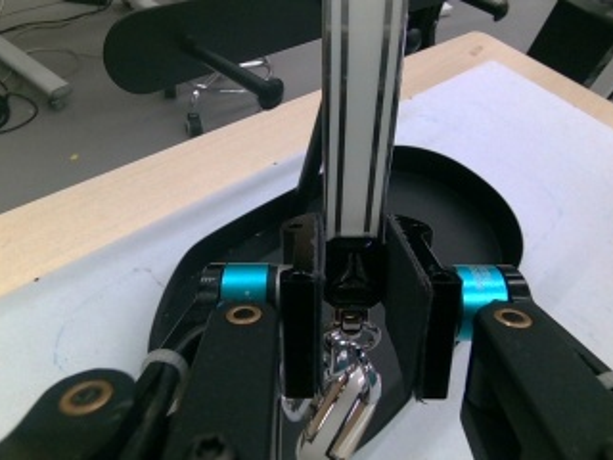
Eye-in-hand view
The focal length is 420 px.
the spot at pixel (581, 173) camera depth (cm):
44
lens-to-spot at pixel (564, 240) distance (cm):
37
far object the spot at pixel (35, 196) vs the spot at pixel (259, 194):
spot at pixel (35, 196)
